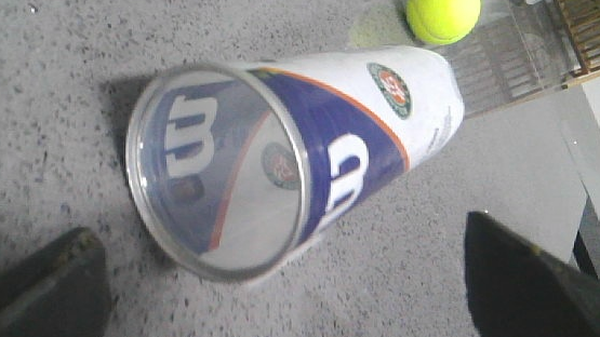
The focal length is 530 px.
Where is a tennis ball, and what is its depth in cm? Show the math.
Position in the image: (443, 5)
Endpoints: (407, 7), (480, 7)
Span in pixels = 480 - 407 = 73 px
Actual span ≈ 6.4 cm
Depth = focal length * actual span / span in pixels = 530 * 6.4 / 73 = 46.5 cm
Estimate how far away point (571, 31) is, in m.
1.257
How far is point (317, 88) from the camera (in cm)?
18.6
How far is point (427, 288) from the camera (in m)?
0.355
